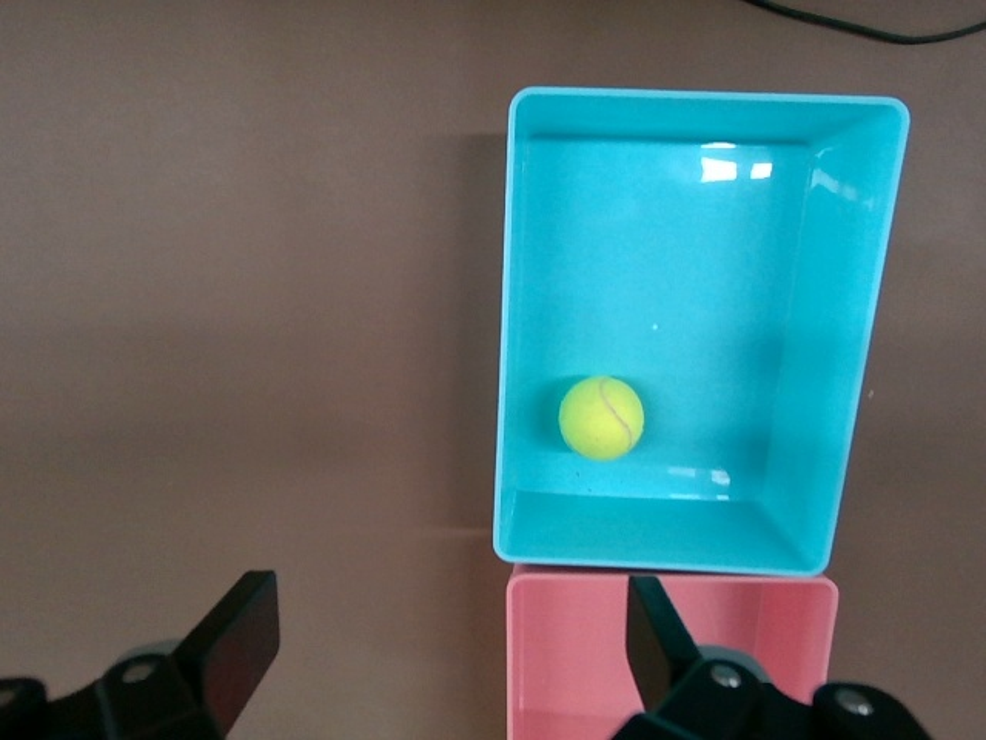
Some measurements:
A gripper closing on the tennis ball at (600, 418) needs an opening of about 6.6 cm.
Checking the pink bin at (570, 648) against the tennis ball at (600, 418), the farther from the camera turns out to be the pink bin.
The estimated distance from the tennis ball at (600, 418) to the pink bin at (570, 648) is 25.4 cm.
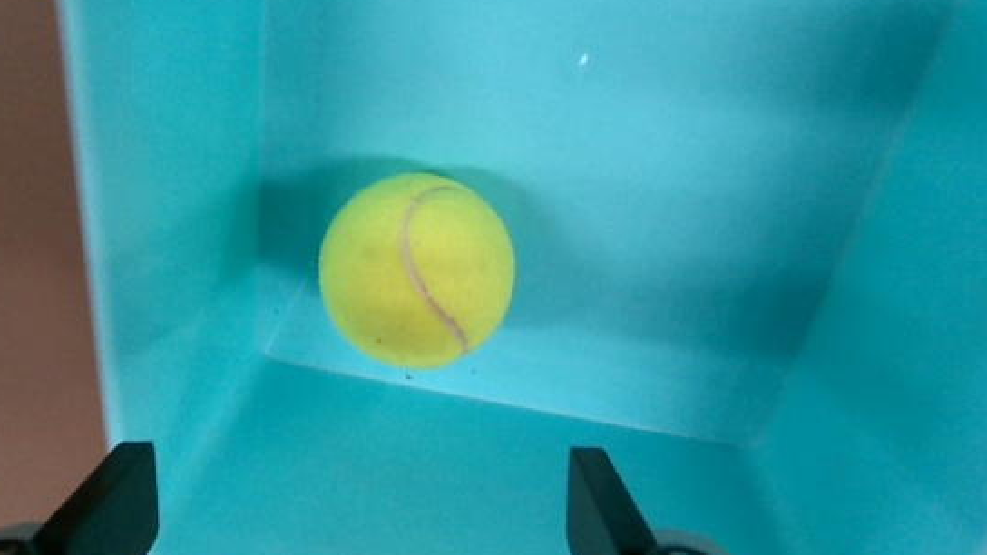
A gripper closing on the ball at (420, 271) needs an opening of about 6.0 cm.
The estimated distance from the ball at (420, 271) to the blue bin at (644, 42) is 10.2 cm.
